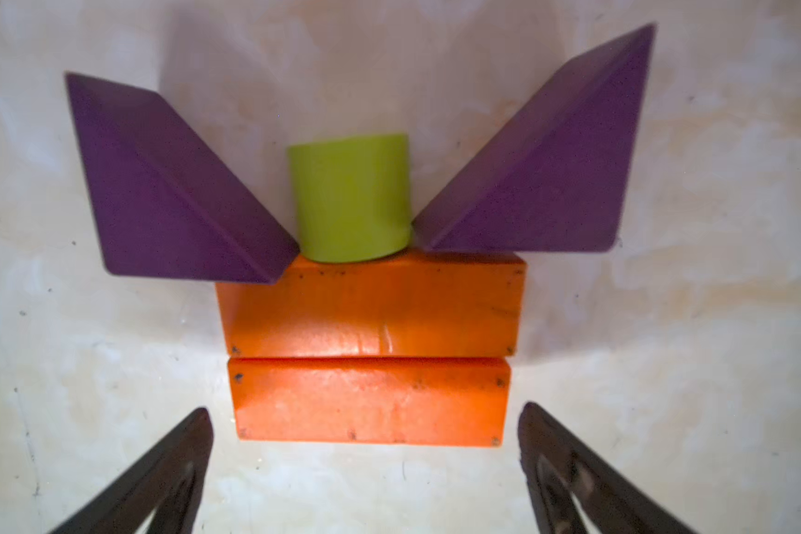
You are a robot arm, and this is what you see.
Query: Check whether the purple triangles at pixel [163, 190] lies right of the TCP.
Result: No.
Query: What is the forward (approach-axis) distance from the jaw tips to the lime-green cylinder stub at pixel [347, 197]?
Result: 17mm.
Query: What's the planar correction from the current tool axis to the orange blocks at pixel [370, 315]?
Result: Right: 3mm, then up: 31mm.
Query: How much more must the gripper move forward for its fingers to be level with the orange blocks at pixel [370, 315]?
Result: 12mm.
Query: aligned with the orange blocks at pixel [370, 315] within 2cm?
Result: No.
